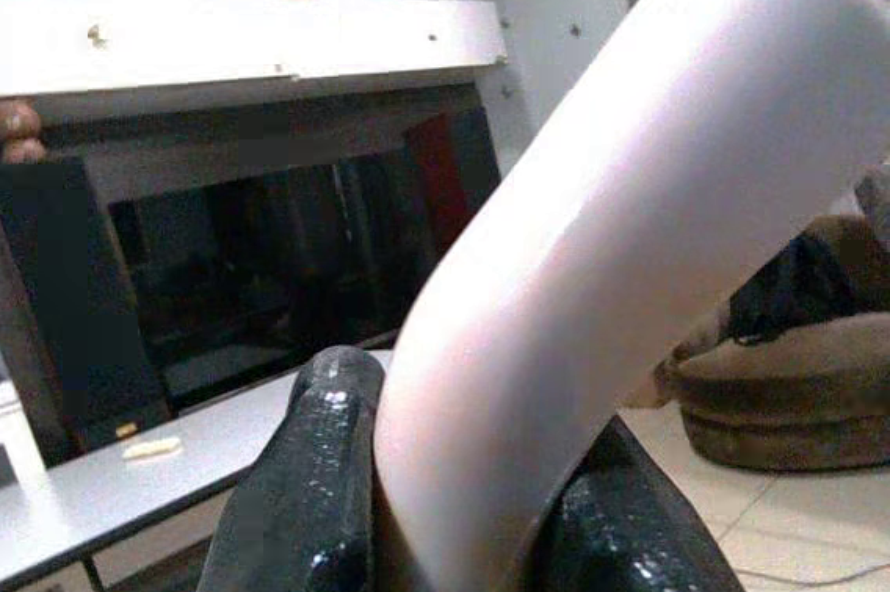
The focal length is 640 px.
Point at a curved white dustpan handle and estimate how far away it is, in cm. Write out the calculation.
Pixel: (519, 356)
Endpoints: (522, 160), (700, 314)
Size in the image = √((700 - 522)² + (314 - 160)²) = 235 px
Physical size ≈ 2.3 cm
Depth = focal length × physical size / size in the image = 640 × 2.3 / 235 = 6.3 cm
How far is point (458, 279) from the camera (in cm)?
6.1
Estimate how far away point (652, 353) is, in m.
0.060
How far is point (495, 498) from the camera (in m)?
0.062
